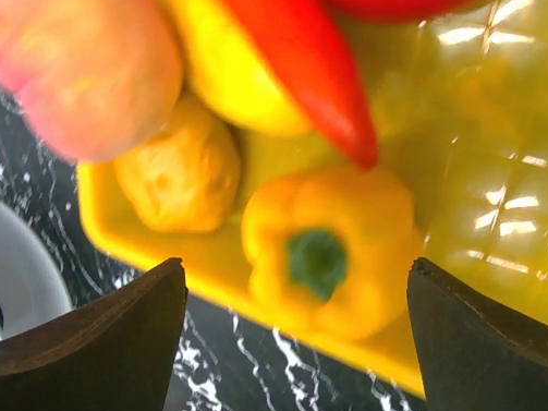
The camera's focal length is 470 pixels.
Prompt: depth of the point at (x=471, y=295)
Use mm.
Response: 106 mm.

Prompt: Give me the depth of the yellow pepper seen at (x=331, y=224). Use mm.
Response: 175 mm.

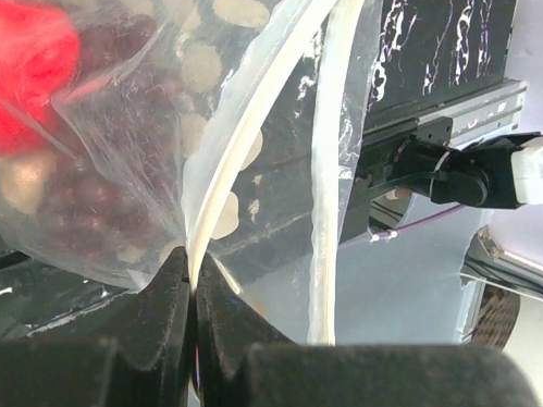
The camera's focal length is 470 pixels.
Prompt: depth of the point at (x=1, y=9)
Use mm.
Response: 235 mm.

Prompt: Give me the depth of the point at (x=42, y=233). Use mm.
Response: 311 mm.

